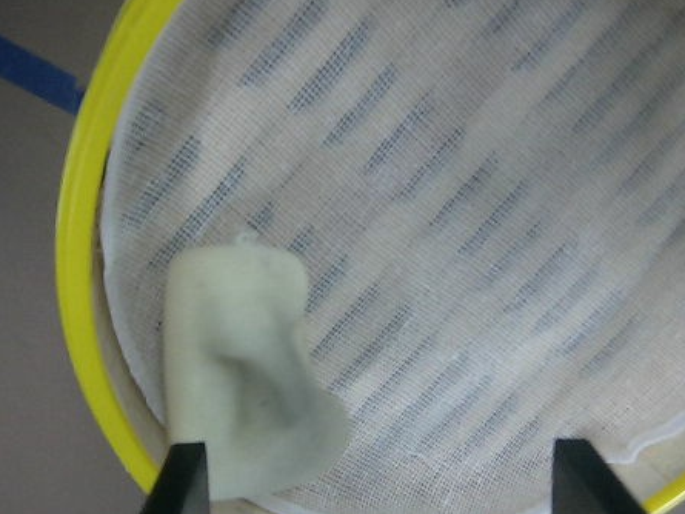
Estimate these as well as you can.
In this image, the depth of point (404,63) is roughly 20.1 cm.
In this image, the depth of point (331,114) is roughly 20.2 cm.
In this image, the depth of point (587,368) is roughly 26.2 cm.
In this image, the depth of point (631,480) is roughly 26.4 cm.
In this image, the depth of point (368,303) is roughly 23.0 cm.
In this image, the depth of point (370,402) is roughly 24.4 cm.
